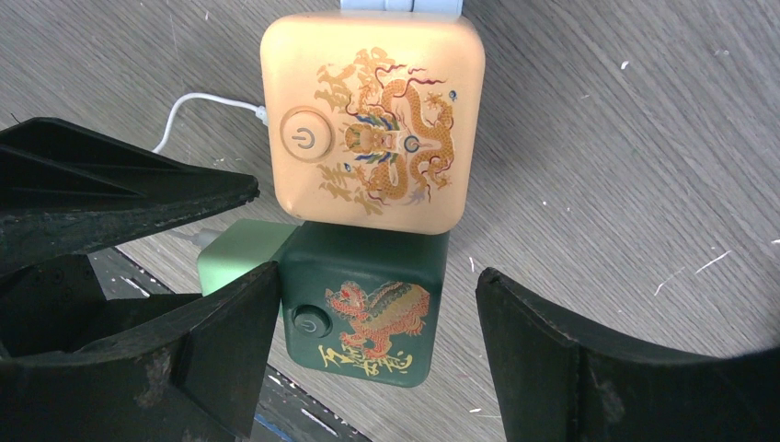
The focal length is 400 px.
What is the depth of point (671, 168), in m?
0.173
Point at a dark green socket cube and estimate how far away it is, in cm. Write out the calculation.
Location: (361, 273)
Edge pixels: (283, 298), (438, 310)
Size in pixels = sqrt((438 - 283)^2 + (310 - 298)^2) = 155 px
Real size ≈ 5.4 cm
Distance = focal length * real size / size in pixels = 400 * 5.4 / 155 = 13.9 cm
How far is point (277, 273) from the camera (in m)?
0.143
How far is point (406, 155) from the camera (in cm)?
10.4
